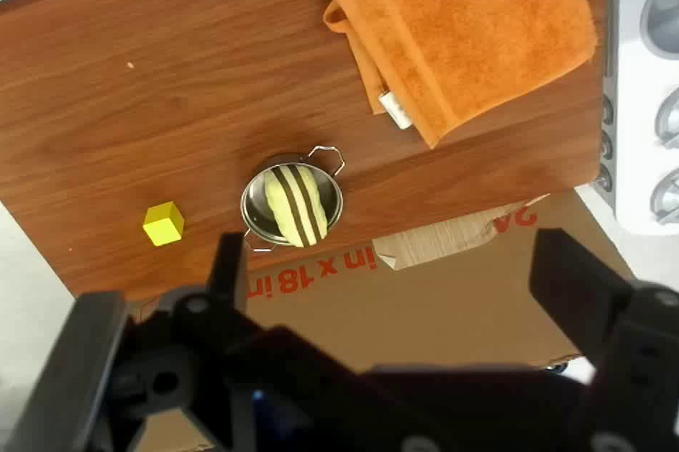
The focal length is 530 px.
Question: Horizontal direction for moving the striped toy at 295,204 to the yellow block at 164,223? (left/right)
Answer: left

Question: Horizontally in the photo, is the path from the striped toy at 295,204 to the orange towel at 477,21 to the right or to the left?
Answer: right

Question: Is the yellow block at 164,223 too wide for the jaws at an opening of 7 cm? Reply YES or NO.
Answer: NO

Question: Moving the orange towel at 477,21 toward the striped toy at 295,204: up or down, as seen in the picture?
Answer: down

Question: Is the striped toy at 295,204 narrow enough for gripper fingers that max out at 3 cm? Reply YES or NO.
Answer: NO

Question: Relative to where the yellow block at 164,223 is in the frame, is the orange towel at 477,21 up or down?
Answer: up

